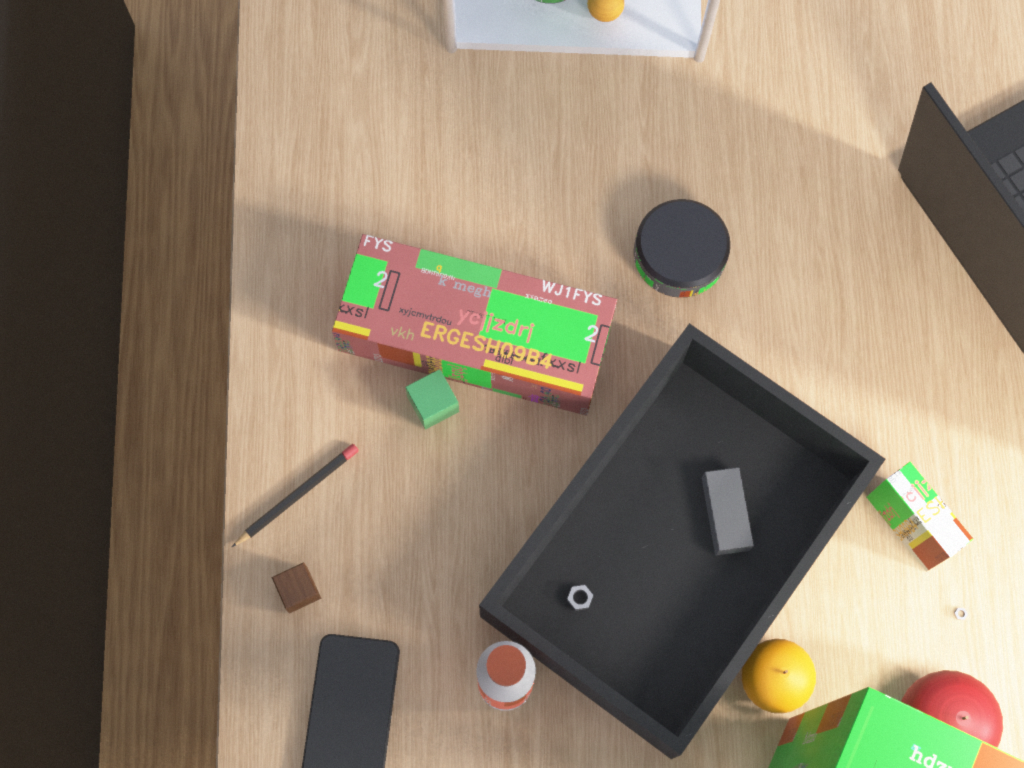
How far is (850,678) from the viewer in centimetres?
134.7

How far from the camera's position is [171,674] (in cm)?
198.2

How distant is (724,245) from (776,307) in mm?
77

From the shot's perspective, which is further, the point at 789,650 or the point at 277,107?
the point at 277,107

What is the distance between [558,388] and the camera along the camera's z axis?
1.351 meters

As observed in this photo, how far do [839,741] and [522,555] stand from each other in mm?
330

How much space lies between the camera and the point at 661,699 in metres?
1.337

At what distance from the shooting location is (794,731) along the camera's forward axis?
127.5 cm

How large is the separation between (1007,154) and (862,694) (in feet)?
2.058

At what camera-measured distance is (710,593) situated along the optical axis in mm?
1362

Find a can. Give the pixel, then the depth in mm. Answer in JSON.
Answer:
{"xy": [681, 248], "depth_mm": 1415}

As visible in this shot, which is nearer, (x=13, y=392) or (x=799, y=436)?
(x=799, y=436)

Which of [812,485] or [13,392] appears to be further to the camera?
[13,392]

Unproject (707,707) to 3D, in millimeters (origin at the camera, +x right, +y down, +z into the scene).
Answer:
(156, 258, 1265)

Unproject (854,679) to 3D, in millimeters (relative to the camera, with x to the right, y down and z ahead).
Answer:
(291, 251, 1346)

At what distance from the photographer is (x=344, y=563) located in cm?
136.9

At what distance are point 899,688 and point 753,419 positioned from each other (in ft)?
0.858

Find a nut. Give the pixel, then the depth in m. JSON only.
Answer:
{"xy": [585, 591], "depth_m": 1.351}

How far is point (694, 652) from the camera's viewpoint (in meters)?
1.348
